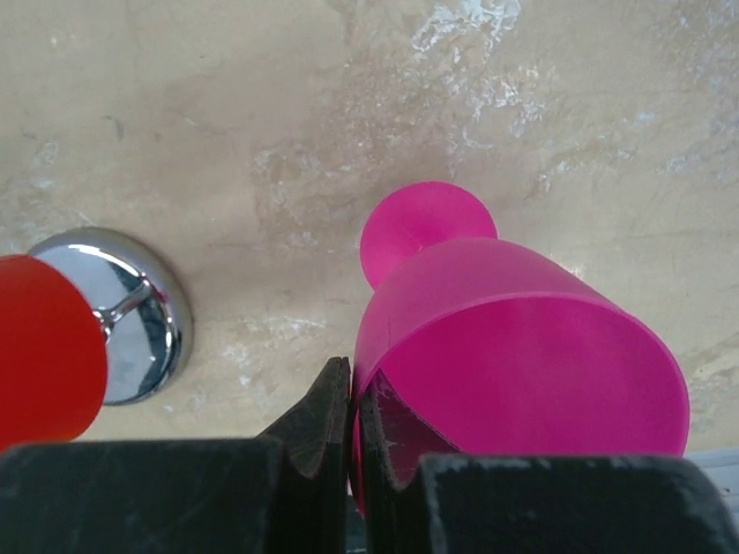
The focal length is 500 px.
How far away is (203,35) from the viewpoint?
1.066 ft

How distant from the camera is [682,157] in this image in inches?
12.61

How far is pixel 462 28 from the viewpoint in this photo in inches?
12.20

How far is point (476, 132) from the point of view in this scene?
1.075 ft

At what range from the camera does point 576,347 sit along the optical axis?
16.1cm

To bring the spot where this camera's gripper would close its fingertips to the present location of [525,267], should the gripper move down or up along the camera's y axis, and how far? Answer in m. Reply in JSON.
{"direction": "up", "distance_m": 0.031}

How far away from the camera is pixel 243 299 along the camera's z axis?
0.381 meters

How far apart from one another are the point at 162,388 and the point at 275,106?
0.239 meters

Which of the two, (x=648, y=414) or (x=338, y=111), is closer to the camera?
(x=648, y=414)

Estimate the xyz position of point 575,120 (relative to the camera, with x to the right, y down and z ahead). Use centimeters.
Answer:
(13.1, -9.9, 32.0)

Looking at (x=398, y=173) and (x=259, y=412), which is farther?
(x=259, y=412)

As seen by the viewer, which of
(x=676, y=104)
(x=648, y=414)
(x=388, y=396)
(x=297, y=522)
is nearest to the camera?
(x=297, y=522)

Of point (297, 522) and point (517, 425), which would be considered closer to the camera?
point (297, 522)

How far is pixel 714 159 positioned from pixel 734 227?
0.160ft

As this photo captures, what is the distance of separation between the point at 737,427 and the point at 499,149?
27.8cm

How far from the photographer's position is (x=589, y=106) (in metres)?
0.316

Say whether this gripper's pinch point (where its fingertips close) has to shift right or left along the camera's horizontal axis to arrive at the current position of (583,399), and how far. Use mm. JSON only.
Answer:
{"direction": "right", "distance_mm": 70}

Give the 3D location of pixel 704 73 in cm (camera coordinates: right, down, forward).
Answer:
(20.3, -12.3, 30.4)

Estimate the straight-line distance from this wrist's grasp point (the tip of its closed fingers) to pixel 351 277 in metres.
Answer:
0.221

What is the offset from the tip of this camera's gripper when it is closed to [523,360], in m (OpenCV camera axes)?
(0.057, 0.001, 0.025)

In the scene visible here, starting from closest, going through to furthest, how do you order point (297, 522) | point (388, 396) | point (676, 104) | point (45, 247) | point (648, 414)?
point (297, 522), point (388, 396), point (648, 414), point (676, 104), point (45, 247)

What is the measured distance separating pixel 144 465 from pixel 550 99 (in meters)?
0.336

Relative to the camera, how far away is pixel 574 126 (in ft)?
1.052

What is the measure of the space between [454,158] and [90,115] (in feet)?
0.837

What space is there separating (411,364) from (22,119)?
35.1cm

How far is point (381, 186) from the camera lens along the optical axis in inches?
13.55

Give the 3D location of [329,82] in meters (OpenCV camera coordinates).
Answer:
(-0.026, -0.126, 0.327)
